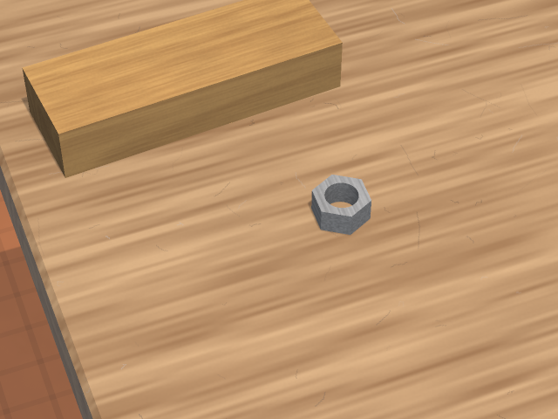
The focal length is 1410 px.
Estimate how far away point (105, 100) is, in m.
0.442
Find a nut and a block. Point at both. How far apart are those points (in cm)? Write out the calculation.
Nut: at (344, 194), depth ≈ 43.7 cm
Block: at (180, 79), depth ≈ 44.9 cm
Difference in the image plane ≈ 6.3 cm
Depth difference = 44.9 - 43.7 = 1.2 cm
Straight-line distance = √(difference in the image plane² + depth difference²) = √(6.3² + 1.2²) = 6.4 cm
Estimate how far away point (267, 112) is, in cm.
46.7
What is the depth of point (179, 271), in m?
0.421
